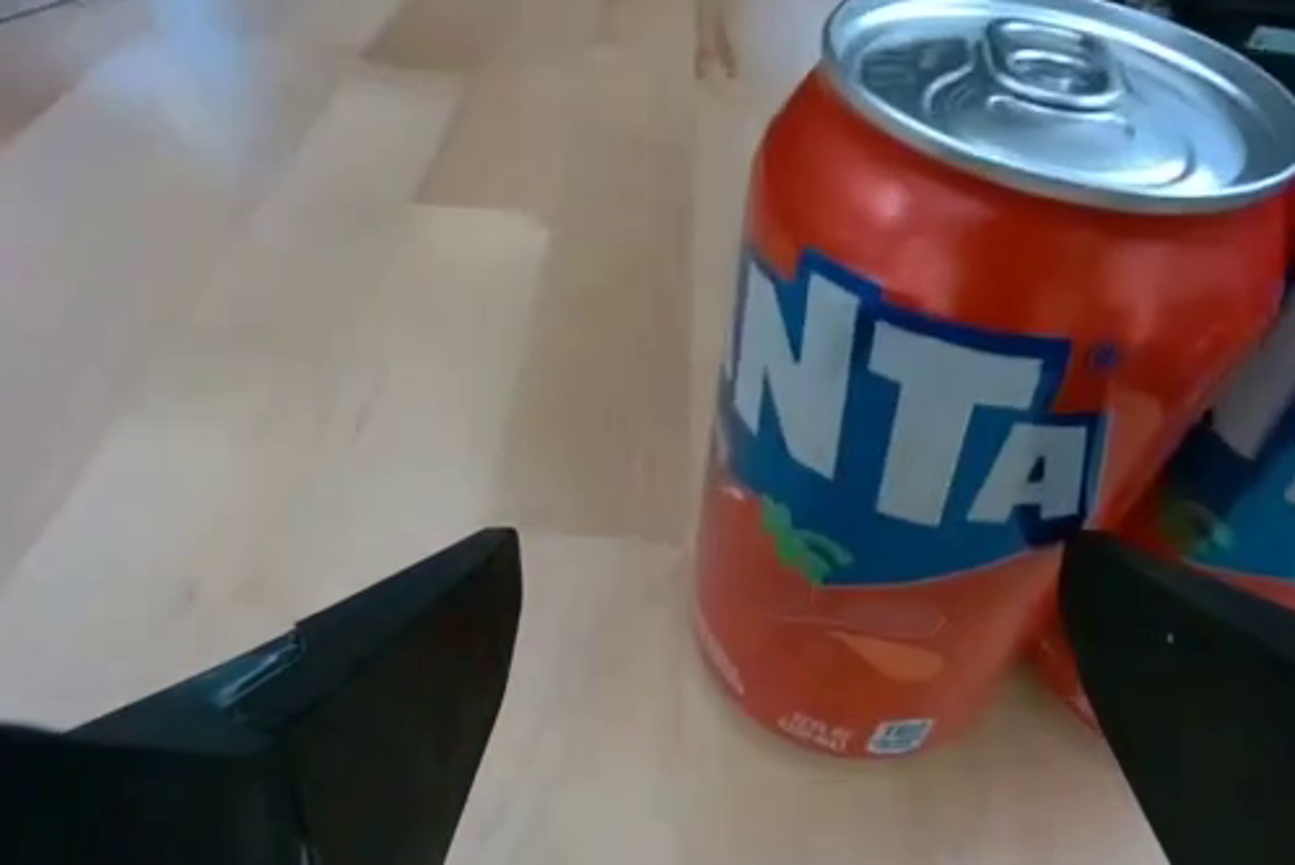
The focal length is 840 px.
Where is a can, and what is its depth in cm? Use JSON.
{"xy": [1031, 154], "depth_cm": 8.2}
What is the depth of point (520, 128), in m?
0.32
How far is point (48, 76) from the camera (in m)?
0.32
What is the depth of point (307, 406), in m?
0.21
